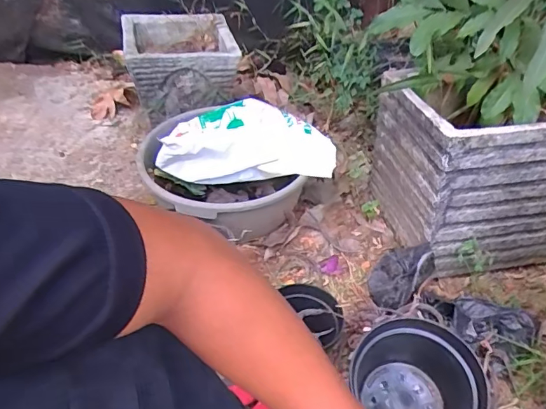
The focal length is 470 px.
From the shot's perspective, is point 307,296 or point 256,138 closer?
point 307,296

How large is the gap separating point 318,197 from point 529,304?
513 mm

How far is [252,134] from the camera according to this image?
1.040m

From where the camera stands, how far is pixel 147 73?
4.130ft

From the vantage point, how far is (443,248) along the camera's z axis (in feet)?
3.009

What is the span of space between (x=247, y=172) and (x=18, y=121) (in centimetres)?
96.7

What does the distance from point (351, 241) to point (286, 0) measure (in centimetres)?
106.1

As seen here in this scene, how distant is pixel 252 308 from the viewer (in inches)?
12.48

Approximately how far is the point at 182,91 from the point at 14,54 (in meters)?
1.020

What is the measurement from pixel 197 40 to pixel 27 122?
63.2 centimetres

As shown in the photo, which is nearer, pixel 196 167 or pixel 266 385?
pixel 266 385

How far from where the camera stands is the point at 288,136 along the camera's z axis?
1.100 metres

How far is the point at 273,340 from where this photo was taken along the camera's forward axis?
32.7cm

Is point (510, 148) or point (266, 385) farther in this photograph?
point (510, 148)

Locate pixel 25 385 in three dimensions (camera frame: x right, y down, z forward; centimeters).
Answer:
(-12.9, 9.4, 24.3)

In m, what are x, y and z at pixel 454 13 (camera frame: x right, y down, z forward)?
(0.339, -0.357, 0.874)

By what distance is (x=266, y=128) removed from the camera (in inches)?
46.01

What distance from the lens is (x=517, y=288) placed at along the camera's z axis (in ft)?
3.229

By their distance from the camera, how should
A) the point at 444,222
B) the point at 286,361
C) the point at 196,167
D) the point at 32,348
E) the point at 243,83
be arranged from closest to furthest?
the point at 32,348
the point at 286,361
the point at 444,222
the point at 196,167
the point at 243,83

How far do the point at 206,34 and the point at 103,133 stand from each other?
0.448 metres

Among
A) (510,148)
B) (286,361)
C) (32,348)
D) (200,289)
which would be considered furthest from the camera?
(510,148)

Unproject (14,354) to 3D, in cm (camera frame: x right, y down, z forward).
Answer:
(-12.1, 7.1, 22.0)

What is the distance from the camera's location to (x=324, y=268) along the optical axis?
99.7 centimetres
